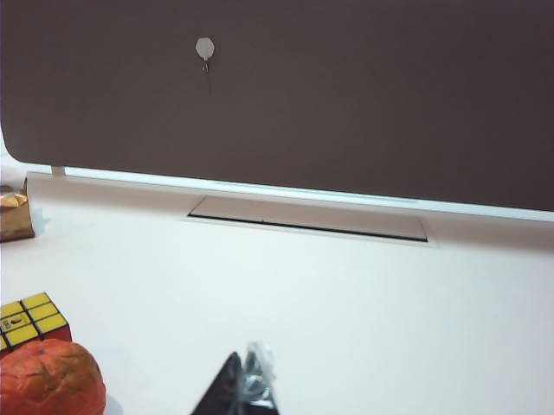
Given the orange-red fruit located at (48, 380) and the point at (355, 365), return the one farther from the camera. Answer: I think the point at (355, 365).
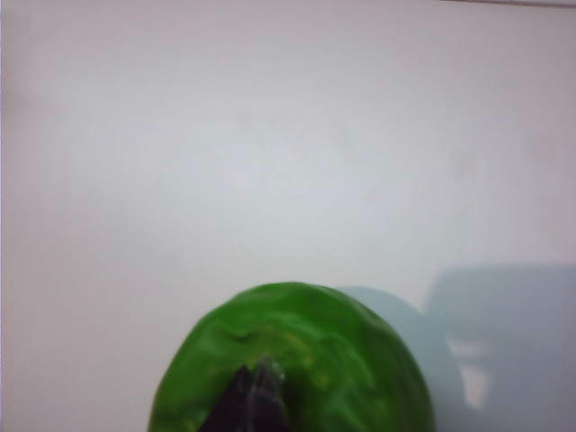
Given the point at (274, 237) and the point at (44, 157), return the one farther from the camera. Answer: I think the point at (44, 157).
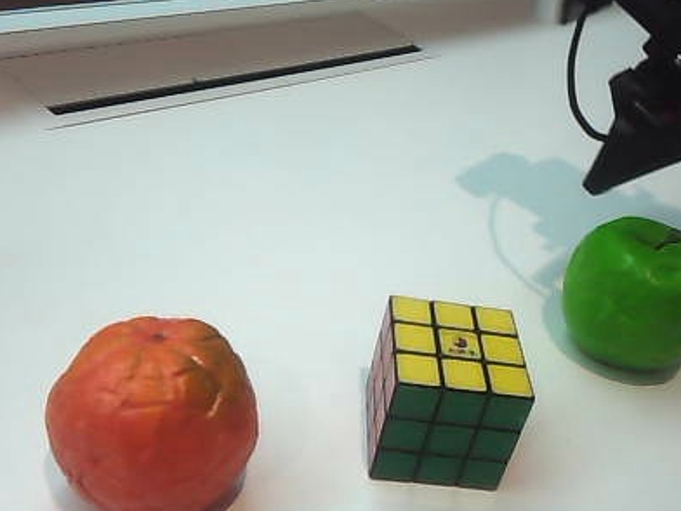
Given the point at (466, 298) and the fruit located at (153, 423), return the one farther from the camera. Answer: I think the point at (466, 298).
